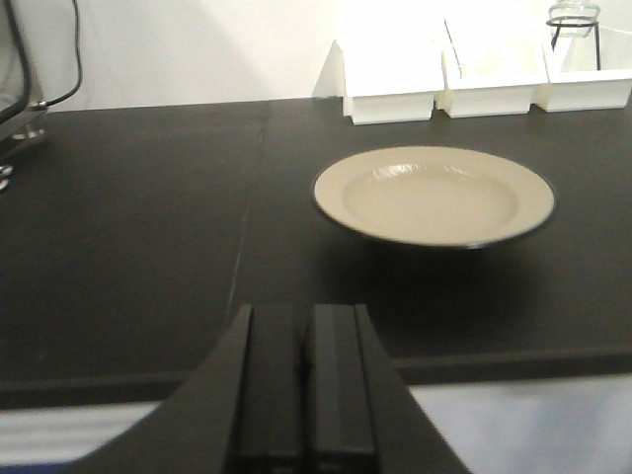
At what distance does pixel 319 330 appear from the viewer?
0.10 meters

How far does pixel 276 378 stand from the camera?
92 mm

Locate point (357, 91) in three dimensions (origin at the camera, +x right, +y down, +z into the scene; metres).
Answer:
(0.087, -0.200, 0.785)

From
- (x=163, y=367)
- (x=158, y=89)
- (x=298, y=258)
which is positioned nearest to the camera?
(x=163, y=367)

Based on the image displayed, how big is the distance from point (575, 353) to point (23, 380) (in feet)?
1.27

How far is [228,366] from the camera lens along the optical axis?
0.297ft

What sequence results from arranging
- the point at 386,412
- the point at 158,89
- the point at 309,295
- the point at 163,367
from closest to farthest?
the point at 386,412 < the point at 163,367 < the point at 309,295 < the point at 158,89

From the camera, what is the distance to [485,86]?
30.78 inches

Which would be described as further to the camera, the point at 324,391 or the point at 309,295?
the point at 309,295

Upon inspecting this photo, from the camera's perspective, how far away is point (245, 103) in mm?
1008

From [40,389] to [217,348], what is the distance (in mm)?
309

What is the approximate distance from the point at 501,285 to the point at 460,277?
0.106 ft

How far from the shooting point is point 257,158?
2.346 ft

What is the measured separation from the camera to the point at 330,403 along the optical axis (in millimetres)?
83

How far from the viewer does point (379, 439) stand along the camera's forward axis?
7.3cm

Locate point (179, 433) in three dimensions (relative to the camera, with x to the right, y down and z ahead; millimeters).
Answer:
(-18, 31, 71)

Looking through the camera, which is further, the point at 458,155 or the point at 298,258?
the point at 458,155

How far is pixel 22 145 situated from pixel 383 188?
0.65 meters

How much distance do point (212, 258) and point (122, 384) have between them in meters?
0.16

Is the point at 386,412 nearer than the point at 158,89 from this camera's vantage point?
Yes

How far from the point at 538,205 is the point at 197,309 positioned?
12.19 inches

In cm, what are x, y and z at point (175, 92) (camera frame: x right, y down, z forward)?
(-26.6, -25.6, 101.4)

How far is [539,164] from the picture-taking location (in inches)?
24.72
